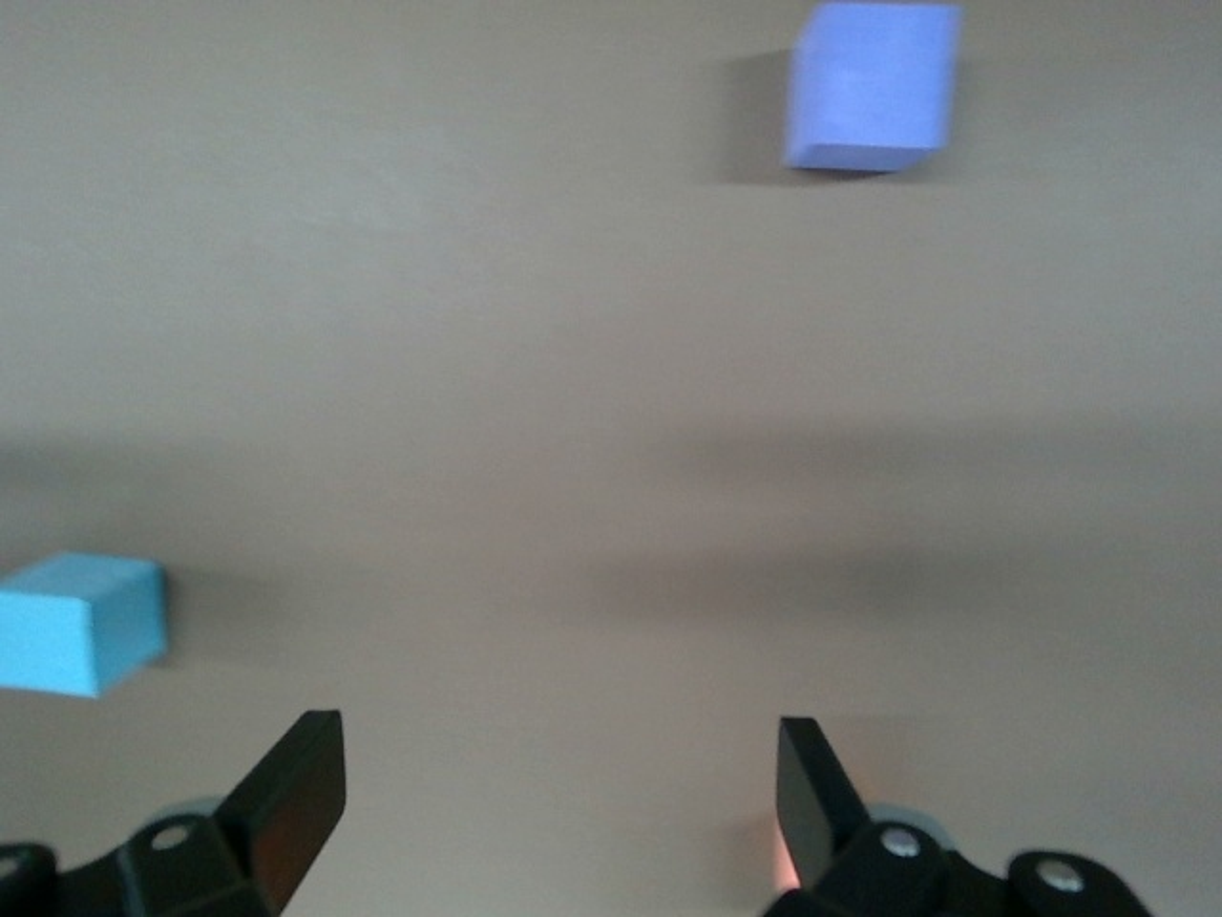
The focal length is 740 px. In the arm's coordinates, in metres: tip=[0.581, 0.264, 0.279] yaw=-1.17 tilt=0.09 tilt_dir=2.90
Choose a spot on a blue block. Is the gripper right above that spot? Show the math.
Blue block: at (77, 625)
Where the gripper would land: (617, 476)
Gap right in the image ≈ -0.298 m
Gap up in the image ≈ -0.073 m
Image right, in the arm's axes = (cos(yaw), sin(yaw)) = (cos(-1.17), sin(-1.17)) = (0.390, -0.921)
Image up, in the arm's axes = (-sin(yaw), cos(yaw)) = (0.921, 0.390)
Move = gap right * image right + gap up * image up = -0.298 * (0.390, -0.921) + (-0.073) * (0.921, 0.390) = (-0.183, 0.246) m
New position = tip + move = (0.581, 0.264) + (-0.183, 0.246) = (0.398, 0.510) m
Distance to move = sqrt((-0.183)^2 + 0.246^2) = 0.307 m
Lined up (within 0.02 m)? 0.307 >= 0.02, so no
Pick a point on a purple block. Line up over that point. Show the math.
Purple block: at (875, 85)
Where the gripper would land: (617, 476)
Gap right in the image ≈ 0.120 m
Gap up in the image ≈ 0.194 m
Image right, in the arm's axes = (cos(yaw), sin(yaw)) = (cos(-1.17), sin(-1.17)) = (0.390, -0.921)
Image up, in the arm's axes = (-sin(yaw), cos(yaw)) = (0.921, 0.390)
Move = gap right * image right + gap up * image up = 0.120 * (0.390, -0.921) + 0.194 * (0.921, 0.390) = (0.225, -0.035) m
New position = tip + move = (0.581, 0.264) + (0.225, -0.035) = (0.806, 0.229) m
Distance to move = sqrt(0.225^2 + (-0.035)^2) = 0.228 m
Lined up to begin with (within 0.02 m)? 0.228 >= 0.02, so no
